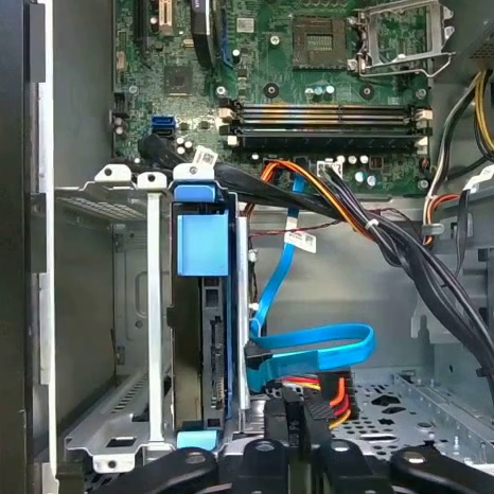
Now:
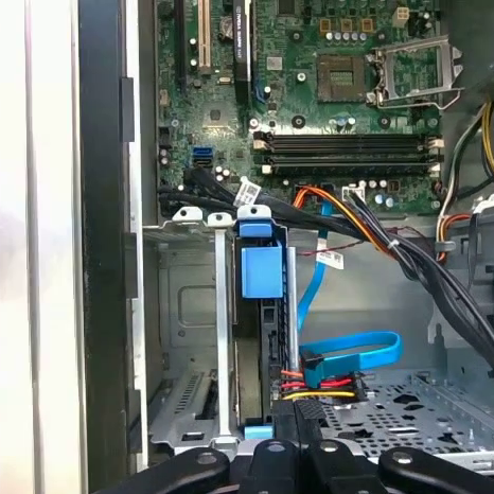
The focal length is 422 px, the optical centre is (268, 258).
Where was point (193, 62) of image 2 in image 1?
[153, 20]
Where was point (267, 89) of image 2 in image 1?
[236, 52]
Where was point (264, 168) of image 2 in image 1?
[230, 138]
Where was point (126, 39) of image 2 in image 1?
out of view
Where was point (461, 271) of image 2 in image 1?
[449, 256]
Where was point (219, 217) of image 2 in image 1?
[152, 178]
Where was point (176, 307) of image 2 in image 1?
[133, 295]
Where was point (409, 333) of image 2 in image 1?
[393, 327]
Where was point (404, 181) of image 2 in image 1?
[388, 158]
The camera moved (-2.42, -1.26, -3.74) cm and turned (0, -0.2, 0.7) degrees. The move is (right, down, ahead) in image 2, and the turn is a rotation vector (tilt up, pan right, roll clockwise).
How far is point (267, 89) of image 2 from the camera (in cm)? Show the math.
In image 1: (236, 52)
Lens distortion: small
With the camera's turn undone = (236, 52) rotated by (0, 0.2, -0.7) degrees = (235, 52)
Shift in y = 52 - 89 = -37 px
Pixels from centre = 52 - 258 = -206 px
Depth = (focal length × move down - pixels from centre × move ahead) / shift = (422 × (-1.26) - (-206) × (-3.74)) / (-37) = (-531.72 - 770.44) / (-37) = -1302.16 / (-37) = 35.2 cm
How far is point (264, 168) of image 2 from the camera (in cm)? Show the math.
In image 1: (230, 138)
Lens distortion: small
With the camera's turn undone = (230, 138) rotated by (0, 0.2, -0.7) degrees = (230, 139)
Shift in x = 230 - 264 = -34 px
Pixels from centre = 230 - 268 = -38 px
Depth = (focal length × move right - pixels from centre × move ahead) / shift = (422 × (-2.42) - (-38) × (-3.74)) / (-34) = (-1021.24 - 142.12) / (-34) = -1163.36 / (-34) = 34.2 cm
